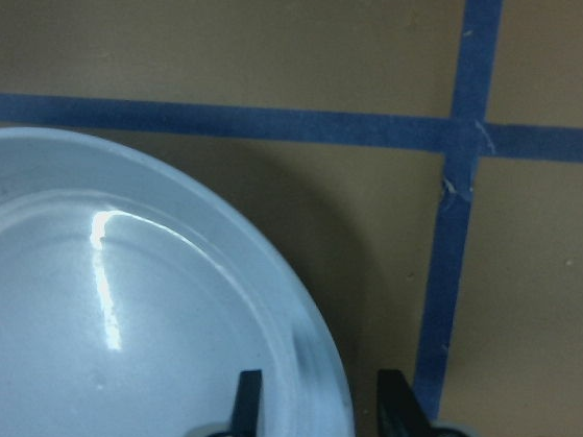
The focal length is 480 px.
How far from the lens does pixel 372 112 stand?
14.8cm

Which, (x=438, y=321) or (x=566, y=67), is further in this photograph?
(x=438, y=321)

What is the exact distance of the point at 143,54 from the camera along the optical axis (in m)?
0.156

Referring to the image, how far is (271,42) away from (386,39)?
34 millimetres

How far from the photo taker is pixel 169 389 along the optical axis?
180 millimetres

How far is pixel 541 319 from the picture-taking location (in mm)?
153

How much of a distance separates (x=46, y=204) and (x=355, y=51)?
116 millimetres

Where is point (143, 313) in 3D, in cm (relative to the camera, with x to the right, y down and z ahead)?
(-5.4, 3.4, 17.4)

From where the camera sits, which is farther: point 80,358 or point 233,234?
point 80,358

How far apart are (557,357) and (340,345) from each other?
6.9 centimetres

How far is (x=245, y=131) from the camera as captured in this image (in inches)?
6.14

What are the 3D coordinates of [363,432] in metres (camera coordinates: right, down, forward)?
(0.026, 0.077, 0.173)

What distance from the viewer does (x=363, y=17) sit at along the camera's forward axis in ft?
0.466

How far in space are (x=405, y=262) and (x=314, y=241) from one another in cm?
3.0

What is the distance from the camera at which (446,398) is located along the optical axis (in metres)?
0.165

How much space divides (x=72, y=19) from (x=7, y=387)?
0.476ft

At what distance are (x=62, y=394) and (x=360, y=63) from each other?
6.58 inches

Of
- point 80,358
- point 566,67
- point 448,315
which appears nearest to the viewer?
point 566,67

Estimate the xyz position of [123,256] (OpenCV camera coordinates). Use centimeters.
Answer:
(-5.9, 1.3, 17.0)

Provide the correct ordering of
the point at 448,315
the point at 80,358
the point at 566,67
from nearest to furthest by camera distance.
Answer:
1. the point at 566,67
2. the point at 448,315
3. the point at 80,358

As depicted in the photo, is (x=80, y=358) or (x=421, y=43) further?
(x=80, y=358)

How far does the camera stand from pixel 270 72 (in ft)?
0.493

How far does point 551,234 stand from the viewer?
147 mm
